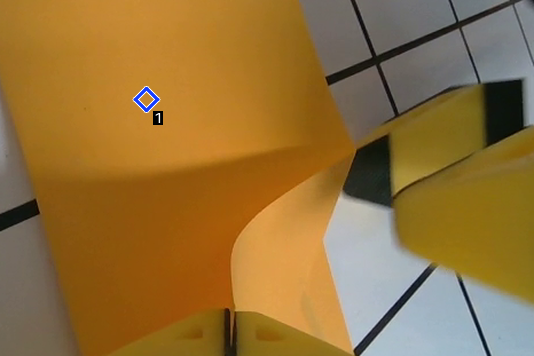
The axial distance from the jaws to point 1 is 6.6 cm.
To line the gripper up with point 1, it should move 2.6 cm to the left and 3.0 cm up.
